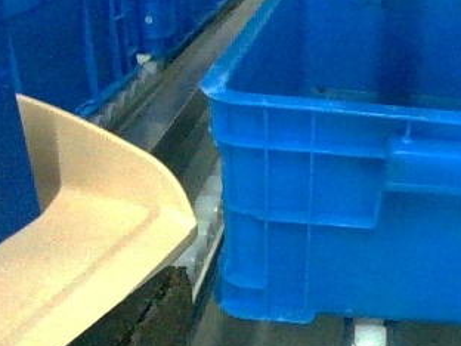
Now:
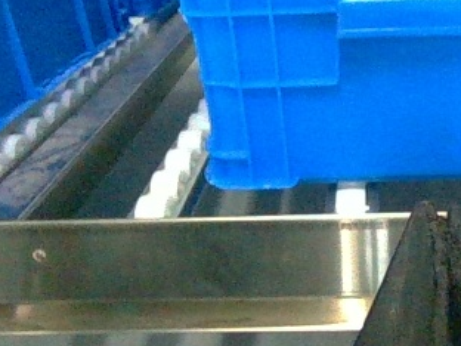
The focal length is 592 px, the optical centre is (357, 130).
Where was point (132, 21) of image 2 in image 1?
[139, 59]
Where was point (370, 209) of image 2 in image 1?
out of view
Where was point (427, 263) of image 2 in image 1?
on the gripper
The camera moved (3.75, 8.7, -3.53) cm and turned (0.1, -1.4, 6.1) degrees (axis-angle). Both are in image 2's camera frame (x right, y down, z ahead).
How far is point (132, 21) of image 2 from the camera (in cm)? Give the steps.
Match in image 1: (139, 59)
Lens distortion: small
Corrected for the turn = (139, 59) rotated by (-0.1, 1.4, -6.1) degrees = (149, 83)
Parallax in y = 83 - 21 = 62 px
Pixels from centre = 83 - 130 = -47 px
Depth = (focal length × move down - pixels from centre × move ahead) / parallax = (592 × 8.7 - (-47) × (-3.53)) / 62 = (5150.4 - 165.91) / 62 = 4984.49 / 62 = 80.4 cm
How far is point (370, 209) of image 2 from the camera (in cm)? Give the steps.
Match in image 1: out of view, so can't triangulate
Depth by eye ≈ 42.4 cm
